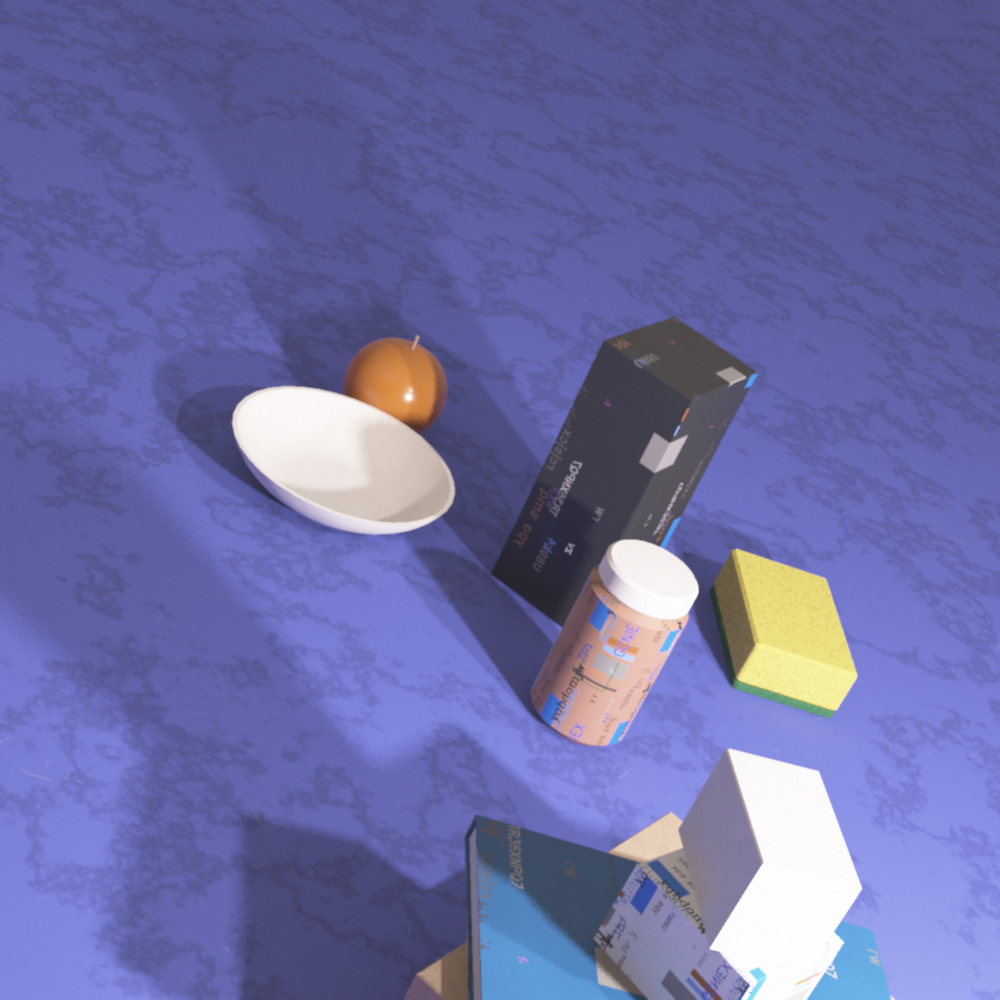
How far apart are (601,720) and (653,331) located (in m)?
0.245

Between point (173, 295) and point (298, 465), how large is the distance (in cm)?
20.6

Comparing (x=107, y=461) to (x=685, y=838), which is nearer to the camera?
(x=685, y=838)

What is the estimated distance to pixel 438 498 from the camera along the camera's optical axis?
123.8 cm

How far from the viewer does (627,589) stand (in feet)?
3.493

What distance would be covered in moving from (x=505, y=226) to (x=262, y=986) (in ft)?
3.204

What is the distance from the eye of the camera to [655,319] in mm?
1683

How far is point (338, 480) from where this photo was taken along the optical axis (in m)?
1.246

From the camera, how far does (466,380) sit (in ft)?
4.738

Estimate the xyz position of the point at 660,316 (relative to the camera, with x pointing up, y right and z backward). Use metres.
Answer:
(0.159, 0.139, -1.693)

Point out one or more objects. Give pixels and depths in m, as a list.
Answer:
- jar [614,643]: 1.076 m
- box [767,860]: 0.768 m

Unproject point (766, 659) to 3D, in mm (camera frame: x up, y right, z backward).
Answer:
(-100, 167, -1221)

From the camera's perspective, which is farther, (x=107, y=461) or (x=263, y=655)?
(x=107, y=461)

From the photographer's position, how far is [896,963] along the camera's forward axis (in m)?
1.064

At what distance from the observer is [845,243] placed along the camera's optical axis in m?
2.059

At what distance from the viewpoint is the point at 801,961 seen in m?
0.798

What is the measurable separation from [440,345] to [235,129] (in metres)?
0.329

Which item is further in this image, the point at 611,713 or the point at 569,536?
the point at 569,536
